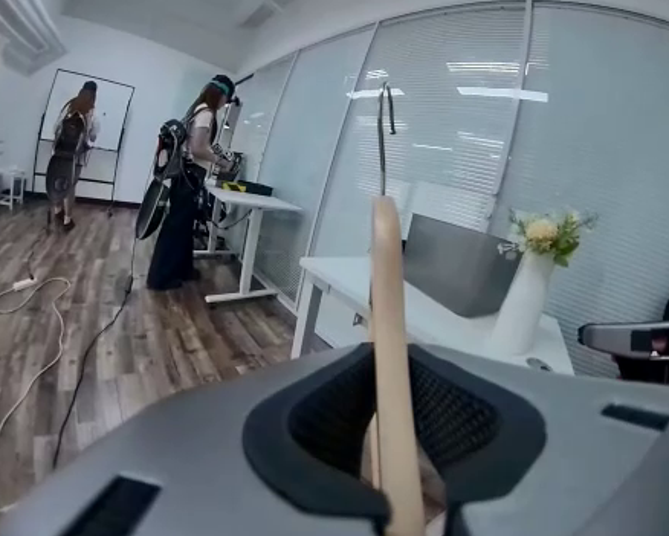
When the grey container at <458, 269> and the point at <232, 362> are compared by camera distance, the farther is the point at <232, 362>.
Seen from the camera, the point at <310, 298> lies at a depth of 0.80 m.
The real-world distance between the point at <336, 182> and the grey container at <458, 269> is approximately 1.17 m.
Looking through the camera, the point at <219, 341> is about 1.40 m away.
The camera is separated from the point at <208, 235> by 2.67 m.
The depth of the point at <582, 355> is 0.61 m.
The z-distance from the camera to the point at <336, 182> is 1.53 m.
